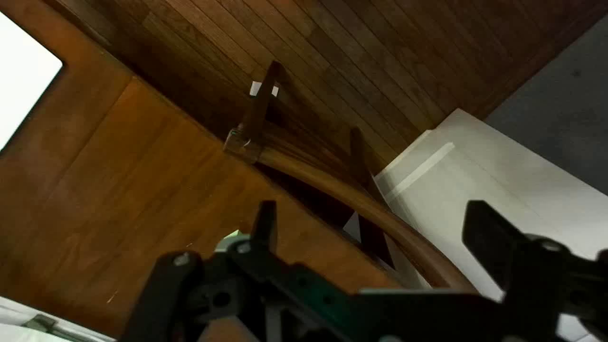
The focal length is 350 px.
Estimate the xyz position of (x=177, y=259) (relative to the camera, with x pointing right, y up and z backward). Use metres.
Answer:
(-0.039, -0.026, -0.106)

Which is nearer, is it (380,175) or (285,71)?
(285,71)

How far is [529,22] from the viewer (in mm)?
1345

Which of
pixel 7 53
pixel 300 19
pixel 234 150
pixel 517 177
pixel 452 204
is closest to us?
pixel 234 150

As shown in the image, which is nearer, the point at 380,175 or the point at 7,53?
the point at 7,53

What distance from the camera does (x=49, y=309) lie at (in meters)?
0.667

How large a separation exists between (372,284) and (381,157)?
977 millimetres

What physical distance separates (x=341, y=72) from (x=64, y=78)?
1.067 meters

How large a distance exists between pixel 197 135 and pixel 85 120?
0.526ft

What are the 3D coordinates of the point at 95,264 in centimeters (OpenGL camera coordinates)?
(-37.6, -16.4, -62.4)

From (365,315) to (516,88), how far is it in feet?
5.489

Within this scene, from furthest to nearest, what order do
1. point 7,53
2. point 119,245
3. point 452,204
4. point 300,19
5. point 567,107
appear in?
point 567,107 > point 300,19 > point 452,204 > point 119,245 > point 7,53

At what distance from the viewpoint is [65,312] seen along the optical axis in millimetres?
671

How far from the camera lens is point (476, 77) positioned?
1431 mm

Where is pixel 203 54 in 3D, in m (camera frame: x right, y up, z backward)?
(-0.397, 0.460, -1.348)

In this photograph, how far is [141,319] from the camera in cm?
8.4

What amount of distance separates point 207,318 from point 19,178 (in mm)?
599

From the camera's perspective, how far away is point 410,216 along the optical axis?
4.008 feet

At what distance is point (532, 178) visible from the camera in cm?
96.0

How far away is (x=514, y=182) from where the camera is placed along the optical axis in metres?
0.994

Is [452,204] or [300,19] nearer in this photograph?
[452,204]

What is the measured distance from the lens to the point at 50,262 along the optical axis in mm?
617

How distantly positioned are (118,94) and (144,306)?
488mm
